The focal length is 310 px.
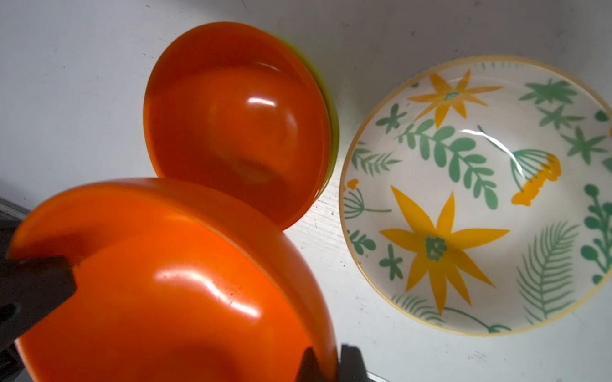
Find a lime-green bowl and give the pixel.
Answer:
[334,128]

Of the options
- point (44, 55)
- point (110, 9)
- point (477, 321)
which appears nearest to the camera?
point (477, 321)

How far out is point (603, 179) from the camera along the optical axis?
0.416 feet

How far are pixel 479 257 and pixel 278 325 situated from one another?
0.410 feet

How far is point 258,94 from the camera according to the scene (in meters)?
0.20

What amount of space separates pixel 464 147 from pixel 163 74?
0.563ft

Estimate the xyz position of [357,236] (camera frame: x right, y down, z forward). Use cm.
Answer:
(2.8, 2.2, 15.9)

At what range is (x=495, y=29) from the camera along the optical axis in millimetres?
183

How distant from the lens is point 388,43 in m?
0.20

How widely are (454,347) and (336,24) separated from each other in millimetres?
260

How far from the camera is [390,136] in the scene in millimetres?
155

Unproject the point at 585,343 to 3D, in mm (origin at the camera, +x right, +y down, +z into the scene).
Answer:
(216, 110, 220)

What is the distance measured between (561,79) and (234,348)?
0.529 ft

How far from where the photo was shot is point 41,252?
99 millimetres

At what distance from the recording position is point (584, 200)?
0.449 ft

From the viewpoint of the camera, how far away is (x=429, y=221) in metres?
0.18

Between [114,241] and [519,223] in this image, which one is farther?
[519,223]

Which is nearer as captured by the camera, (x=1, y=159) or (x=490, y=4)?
(x=490, y=4)
